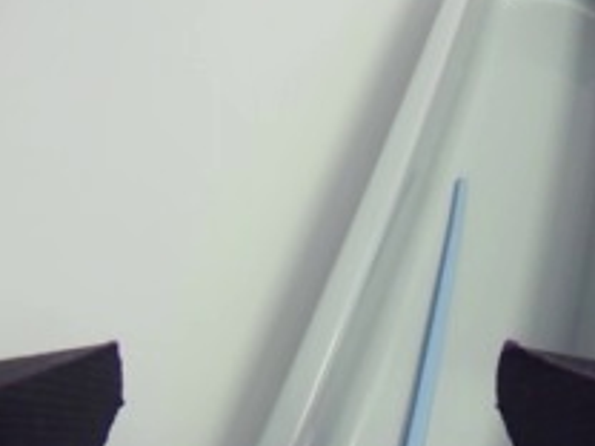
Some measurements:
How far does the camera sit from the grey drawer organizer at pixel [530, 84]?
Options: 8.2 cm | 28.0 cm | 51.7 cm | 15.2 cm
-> 28.0 cm
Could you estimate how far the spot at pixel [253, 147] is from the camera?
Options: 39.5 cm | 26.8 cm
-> 26.8 cm
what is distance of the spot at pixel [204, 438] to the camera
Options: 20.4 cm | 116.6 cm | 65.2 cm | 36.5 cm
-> 20.4 cm
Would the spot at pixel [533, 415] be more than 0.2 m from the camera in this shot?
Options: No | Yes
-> No
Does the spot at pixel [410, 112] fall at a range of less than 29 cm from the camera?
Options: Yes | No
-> Yes
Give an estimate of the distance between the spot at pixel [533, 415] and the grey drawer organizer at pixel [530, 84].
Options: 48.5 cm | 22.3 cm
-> 22.3 cm
